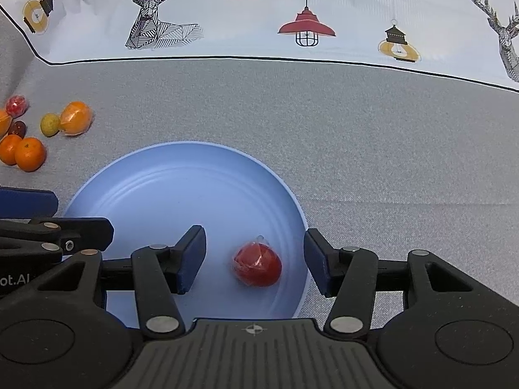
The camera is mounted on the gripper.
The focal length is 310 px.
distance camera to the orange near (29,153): 27.3 cm.
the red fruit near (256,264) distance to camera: 20.2 cm.
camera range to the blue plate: 26.5 cm.
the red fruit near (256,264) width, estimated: 3.0 cm.
